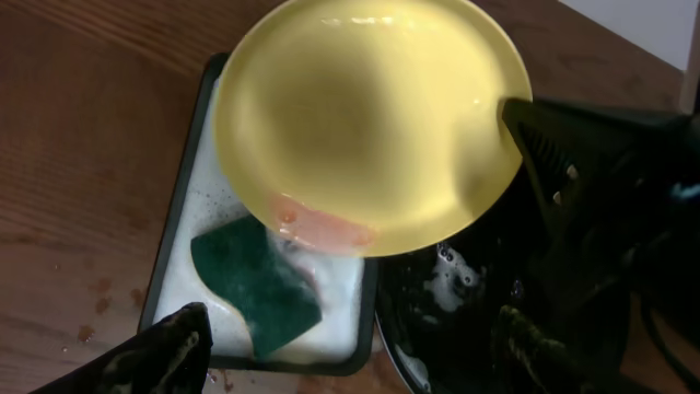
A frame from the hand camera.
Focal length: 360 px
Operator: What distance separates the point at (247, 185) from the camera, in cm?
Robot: 22.1 cm
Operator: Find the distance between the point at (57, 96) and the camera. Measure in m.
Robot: 0.311 m
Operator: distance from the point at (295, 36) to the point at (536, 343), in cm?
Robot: 18.1 cm
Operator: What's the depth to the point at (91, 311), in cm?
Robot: 28.7 cm
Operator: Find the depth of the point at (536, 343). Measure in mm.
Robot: 74 mm
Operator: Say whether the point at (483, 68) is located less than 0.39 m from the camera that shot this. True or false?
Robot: True
